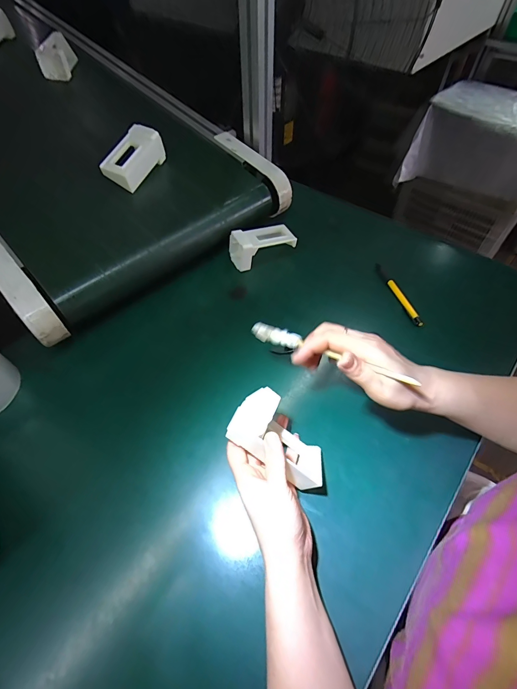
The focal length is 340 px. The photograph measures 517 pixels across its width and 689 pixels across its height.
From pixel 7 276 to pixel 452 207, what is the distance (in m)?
1.79

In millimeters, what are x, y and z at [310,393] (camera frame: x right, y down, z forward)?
(70, 67, 461)

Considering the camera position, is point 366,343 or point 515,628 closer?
point 515,628

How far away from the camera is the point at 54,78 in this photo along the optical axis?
707mm

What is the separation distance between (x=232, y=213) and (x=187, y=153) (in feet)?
0.50

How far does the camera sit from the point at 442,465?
1.315 feet

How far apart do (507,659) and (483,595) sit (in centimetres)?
3.9

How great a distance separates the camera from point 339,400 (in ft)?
1.50

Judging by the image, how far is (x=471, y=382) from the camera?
354 millimetres

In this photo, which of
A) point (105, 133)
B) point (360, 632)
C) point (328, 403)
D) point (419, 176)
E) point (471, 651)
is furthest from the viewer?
point (419, 176)

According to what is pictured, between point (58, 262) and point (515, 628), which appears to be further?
point (58, 262)

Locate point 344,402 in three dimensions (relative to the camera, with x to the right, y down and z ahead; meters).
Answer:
(0.115, 0.078, 0.454)

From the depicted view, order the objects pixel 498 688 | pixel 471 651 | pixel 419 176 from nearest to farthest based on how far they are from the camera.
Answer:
pixel 498 688 → pixel 471 651 → pixel 419 176

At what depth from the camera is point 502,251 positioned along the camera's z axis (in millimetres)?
1768

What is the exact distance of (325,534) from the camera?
1.183 feet

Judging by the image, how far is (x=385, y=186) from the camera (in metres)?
1.83

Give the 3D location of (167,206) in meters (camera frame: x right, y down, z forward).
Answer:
(-0.149, -0.224, 0.550)

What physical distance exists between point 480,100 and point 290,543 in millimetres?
1857

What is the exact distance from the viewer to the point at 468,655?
0.680ft

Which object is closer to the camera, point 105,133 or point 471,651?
point 471,651

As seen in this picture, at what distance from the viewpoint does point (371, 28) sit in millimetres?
647

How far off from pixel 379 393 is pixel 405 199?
176.9 cm

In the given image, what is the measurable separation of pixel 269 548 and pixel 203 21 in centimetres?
95.3
